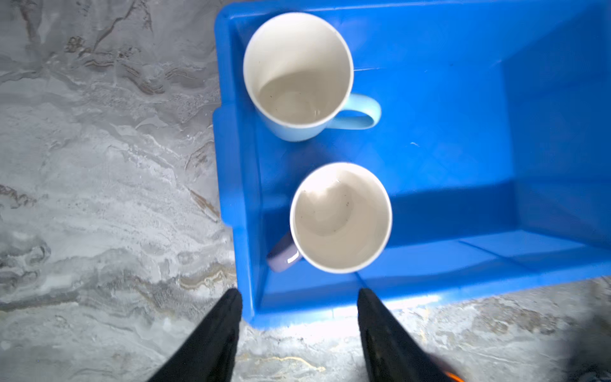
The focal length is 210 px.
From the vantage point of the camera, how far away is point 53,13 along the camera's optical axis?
0.835 ft

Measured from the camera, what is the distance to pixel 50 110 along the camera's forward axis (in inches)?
9.91

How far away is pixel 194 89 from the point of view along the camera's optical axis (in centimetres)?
26.3

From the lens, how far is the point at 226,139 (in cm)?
16.8

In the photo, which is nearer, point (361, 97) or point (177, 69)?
point (361, 97)

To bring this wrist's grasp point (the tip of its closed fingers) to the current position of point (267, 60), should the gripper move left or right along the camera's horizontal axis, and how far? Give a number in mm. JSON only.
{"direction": "left", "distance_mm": 26}

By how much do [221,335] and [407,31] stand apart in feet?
0.889

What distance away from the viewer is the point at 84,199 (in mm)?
252

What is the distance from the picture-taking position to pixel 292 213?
0.172m

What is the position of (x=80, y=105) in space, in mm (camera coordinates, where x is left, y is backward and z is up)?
(263, -254, 82)

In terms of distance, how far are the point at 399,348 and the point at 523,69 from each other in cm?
36.4

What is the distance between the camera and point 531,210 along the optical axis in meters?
0.266

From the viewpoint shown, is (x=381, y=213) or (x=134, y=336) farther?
(x=134, y=336)

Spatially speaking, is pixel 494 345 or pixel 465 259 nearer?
pixel 465 259

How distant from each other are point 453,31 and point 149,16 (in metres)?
0.350

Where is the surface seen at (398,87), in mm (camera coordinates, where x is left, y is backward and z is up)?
(-126, -275, 111)

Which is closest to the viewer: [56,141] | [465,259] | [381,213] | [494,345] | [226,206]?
[226,206]

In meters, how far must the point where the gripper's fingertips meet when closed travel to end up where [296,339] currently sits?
0.218

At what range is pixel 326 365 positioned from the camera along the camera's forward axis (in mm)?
267

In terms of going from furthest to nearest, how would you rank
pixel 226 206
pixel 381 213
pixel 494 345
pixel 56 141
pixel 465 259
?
pixel 494 345 → pixel 56 141 → pixel 465 259 → pixel 381 213 → pixel 226 206

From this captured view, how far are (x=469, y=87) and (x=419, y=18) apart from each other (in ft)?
0.474

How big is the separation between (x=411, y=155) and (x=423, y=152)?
16 millimetres

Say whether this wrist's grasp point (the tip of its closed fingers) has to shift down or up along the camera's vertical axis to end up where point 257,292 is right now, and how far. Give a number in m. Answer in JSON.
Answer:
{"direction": "down", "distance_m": 0.037}

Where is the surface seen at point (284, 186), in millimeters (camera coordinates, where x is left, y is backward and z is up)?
(20, -262, -8)

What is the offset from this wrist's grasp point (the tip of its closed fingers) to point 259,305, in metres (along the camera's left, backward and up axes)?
(0.033, -0.081, -0.046)

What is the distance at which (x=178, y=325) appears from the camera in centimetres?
25.6

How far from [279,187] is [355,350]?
216 millimetres
